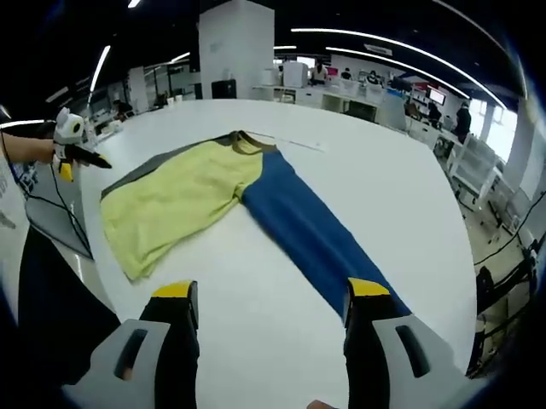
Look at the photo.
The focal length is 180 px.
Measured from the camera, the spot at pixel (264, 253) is 22.9 cm away.
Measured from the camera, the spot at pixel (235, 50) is 210.7 cm away.
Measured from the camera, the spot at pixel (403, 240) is 23.5 cm away.
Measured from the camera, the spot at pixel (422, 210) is 28.6 cm away.
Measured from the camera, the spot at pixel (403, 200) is 31.2 cm away.
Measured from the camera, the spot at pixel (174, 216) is 26.7 cm away.
